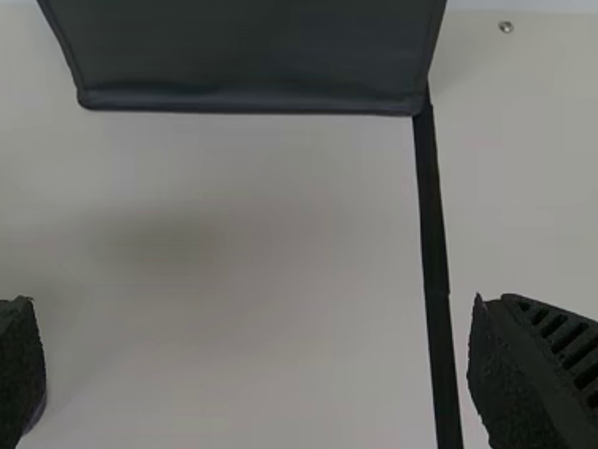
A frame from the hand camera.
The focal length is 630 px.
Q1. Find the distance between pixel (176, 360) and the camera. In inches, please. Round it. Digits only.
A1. 17

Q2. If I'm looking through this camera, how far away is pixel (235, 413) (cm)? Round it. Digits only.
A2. 42

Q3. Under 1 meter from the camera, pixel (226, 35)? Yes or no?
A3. Yes

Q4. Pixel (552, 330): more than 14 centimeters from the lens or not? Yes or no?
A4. No

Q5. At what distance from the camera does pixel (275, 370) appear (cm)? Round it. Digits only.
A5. 44

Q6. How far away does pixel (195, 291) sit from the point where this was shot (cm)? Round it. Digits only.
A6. 47

